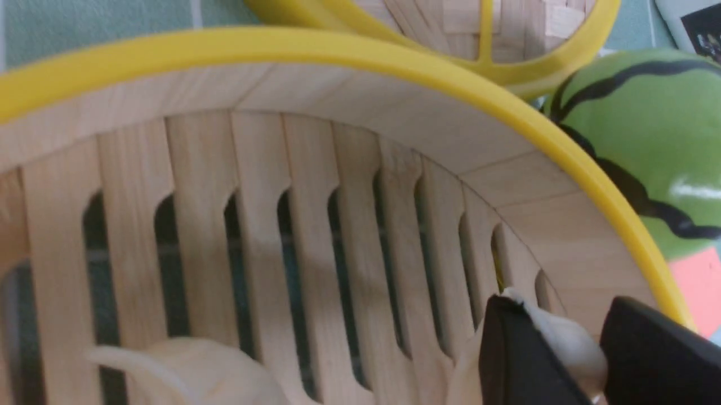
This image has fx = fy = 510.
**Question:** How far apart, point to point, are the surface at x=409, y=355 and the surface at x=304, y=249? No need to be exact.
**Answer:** ~4 centimetres

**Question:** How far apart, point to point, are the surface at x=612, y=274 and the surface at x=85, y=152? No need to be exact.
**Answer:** ~14 centimetres

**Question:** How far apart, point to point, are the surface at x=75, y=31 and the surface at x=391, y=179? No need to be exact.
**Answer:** ~9 centimetres

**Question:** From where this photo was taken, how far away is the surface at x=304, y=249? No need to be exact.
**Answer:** Roughly 13 centimetres from the viewpoint.

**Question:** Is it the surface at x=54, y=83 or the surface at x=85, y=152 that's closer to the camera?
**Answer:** The surface at x=54, y=83, it seems.

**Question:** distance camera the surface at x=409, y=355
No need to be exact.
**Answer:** Somewhere near 14 centimetres.

